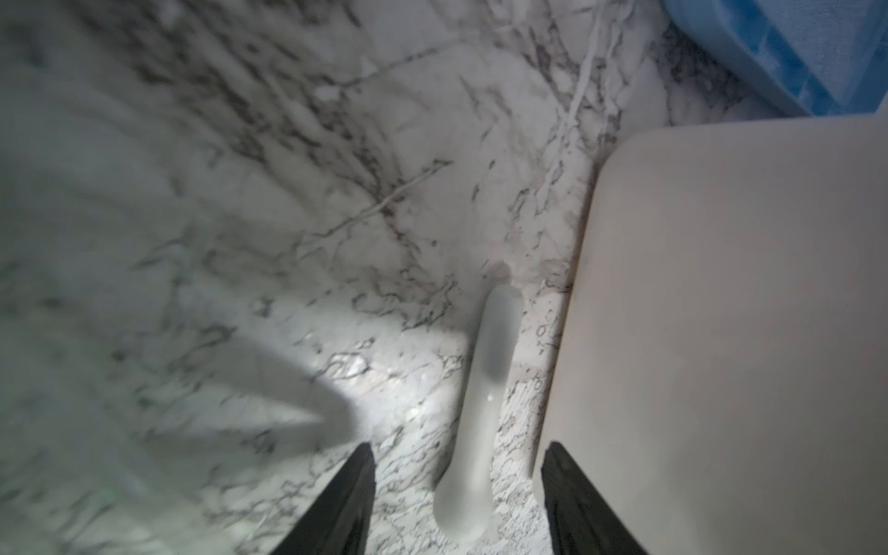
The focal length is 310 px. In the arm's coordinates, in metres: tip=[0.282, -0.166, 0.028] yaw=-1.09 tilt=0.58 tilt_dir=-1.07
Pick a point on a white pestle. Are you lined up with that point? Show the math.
White pestle: pixel (464, 492)
Going straight down, the gripper lands at: (418, 411)
Gap right in the picture ≈ 0.010 m
Gap up in the picture ≈ -0.031 m
Picture right, in the arm's axes = (cos(yaw), sin(yaw)) = (cos(-1.09), sin(-1.09)) = (0.462, -0.887)
Picture up, in the arm's axes = (-sin(yaw), cos(yaw)) = (0.887, 0.462)
Move = gap right · picture right + gap up · picture up = 0.010 · (0.462, -0.887) + (-0.031) · (0.887, 0.462) = (-0.023, -0.023) m
Target = tip + move = (0.282, -0.166) + (-0.023, -0.023) = (0.259, -0.189) m
Length of the move = √((-0.023)² + (-0.023)²) = 0.033 m
Lined up (within 0.02 m)? 0.033 ≥ 0.02, so no
